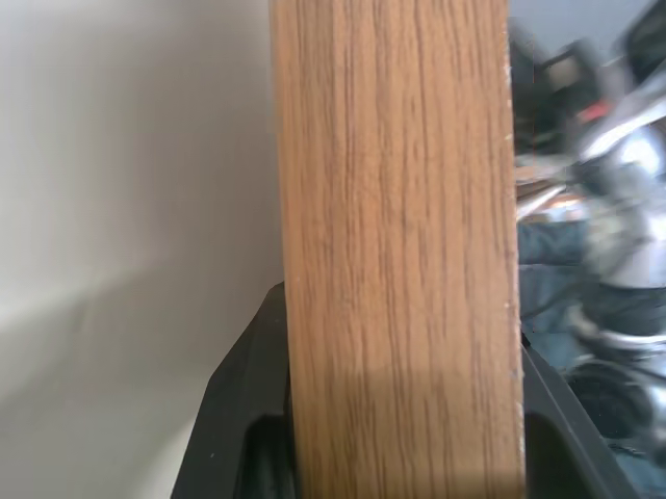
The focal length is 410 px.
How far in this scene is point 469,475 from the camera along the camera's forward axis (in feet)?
0.184

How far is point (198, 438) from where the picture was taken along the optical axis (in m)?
0.058

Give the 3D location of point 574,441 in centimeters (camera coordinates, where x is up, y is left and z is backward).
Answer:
(-2.8, -3.5, -5.9)

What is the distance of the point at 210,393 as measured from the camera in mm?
64

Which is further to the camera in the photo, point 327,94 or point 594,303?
point 594,303

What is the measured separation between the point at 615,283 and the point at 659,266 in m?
0.026

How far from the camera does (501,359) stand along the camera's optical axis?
56mm

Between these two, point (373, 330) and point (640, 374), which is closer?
point (373, 330)

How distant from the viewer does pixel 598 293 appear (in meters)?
0.285

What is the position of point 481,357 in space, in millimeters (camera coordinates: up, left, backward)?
(-15, -20, -56)

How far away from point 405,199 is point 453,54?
0.069 ft

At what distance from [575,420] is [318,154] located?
5.6 cm

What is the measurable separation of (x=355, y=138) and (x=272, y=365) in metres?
0.039

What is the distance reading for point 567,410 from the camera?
0.064 metres

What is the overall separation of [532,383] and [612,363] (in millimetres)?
278

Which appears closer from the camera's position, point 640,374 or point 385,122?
point 385,122

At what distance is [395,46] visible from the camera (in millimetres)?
56

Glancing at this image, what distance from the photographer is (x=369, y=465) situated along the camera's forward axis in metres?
0.057

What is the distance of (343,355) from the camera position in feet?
0.186

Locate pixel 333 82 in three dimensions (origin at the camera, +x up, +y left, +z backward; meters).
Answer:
(0.023, 0.000, -0.057)

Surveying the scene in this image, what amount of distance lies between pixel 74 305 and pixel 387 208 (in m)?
0.070
